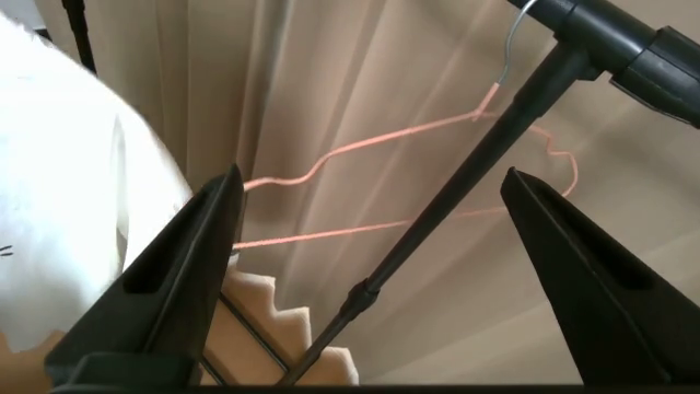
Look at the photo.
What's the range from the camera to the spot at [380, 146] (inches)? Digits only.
24.1
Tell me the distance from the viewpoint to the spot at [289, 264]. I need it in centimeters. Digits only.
108.7
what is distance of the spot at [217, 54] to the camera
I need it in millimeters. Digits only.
741
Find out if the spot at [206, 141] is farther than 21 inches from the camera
Yes.
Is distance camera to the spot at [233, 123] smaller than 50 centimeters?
No.
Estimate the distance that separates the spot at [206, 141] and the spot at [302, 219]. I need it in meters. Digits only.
0.361
